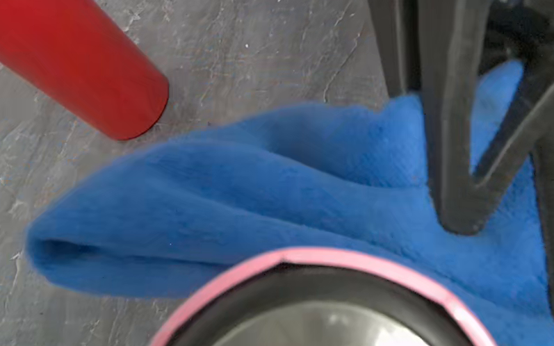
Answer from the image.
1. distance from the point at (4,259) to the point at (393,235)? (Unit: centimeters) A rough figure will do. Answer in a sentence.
The real-world distance between the point at (4,259) and the point at (393,235) is approximately 35 cm.
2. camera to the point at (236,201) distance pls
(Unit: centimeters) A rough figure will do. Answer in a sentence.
From the viewpoint of this photo, the point at (236,201) is 13 cm away.
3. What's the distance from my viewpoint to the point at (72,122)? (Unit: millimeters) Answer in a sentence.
From the viewpoint of this photo, the point at (72,122) is 407 mm away.
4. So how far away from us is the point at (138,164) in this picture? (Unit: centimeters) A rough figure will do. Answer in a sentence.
The camera is separated from the point at (138,164) by 13 cm.
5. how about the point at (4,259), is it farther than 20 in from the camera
No
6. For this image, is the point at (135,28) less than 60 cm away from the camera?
Yes
